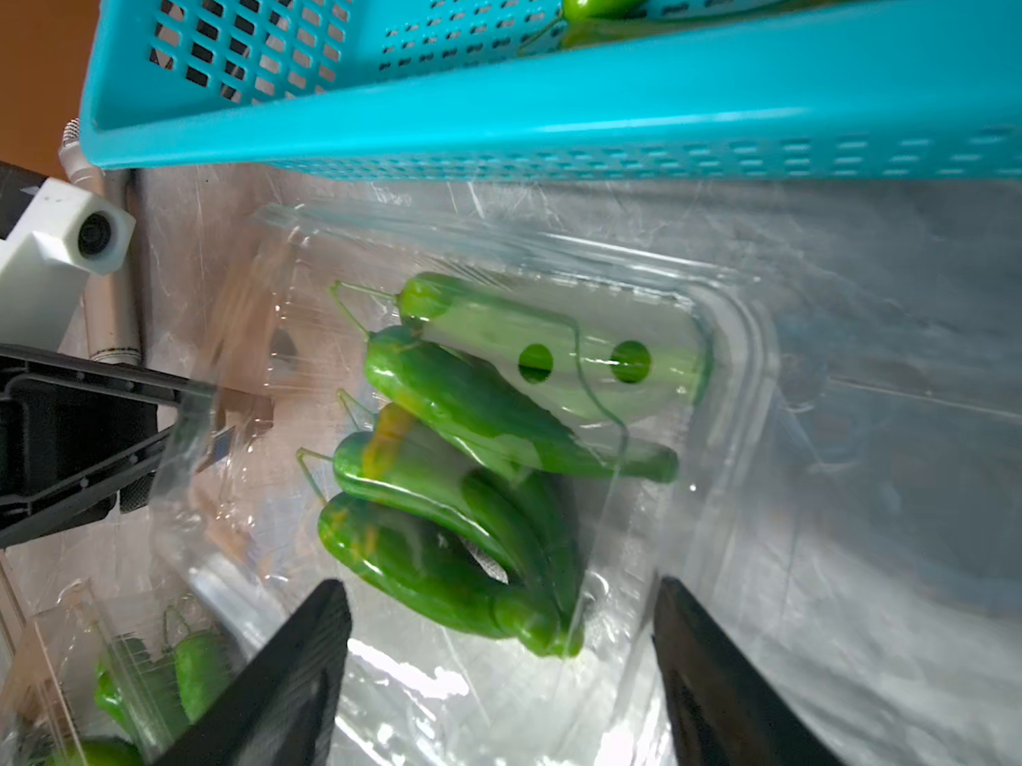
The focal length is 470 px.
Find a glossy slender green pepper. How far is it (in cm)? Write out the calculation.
Position in the image: (402, 552)
Opposite edges: (324, 507), (573, 654)
Span in the image = sqrt((573 - 324)^2 + (654 - 507)^2) = 289 px
Actual span: about 9.9 cm
Distance = focal length * actual span / span in the image = 470 * 9.9 / 289 = 16.1 cm
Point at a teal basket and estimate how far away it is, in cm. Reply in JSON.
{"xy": [327, 52], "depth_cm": 25.2}
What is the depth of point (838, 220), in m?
0.141
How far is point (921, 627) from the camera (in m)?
0.120
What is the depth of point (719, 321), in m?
0.155
